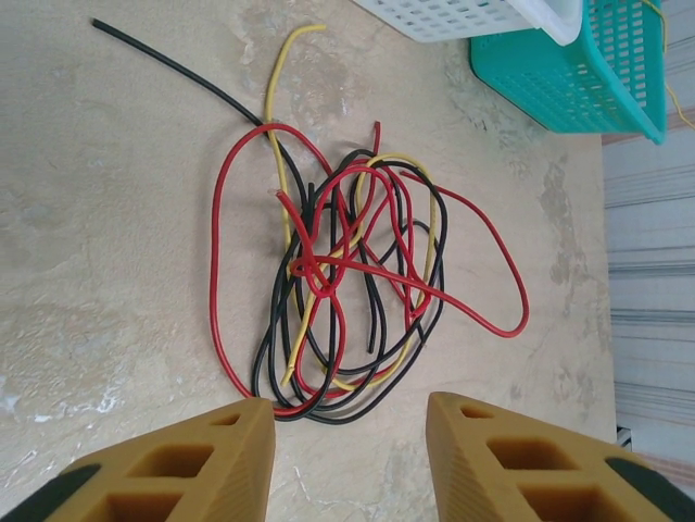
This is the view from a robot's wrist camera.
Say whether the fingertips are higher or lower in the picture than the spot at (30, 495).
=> Higher
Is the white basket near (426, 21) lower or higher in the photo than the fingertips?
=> Higher
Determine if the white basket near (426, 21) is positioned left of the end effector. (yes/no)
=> No
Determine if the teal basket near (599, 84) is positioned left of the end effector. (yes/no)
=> No
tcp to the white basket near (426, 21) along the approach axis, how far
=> 25.1 cm
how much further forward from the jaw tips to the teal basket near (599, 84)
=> 28.7 cm
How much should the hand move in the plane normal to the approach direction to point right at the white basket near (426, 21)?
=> 5.2 cm to the right; 9.1 cm up
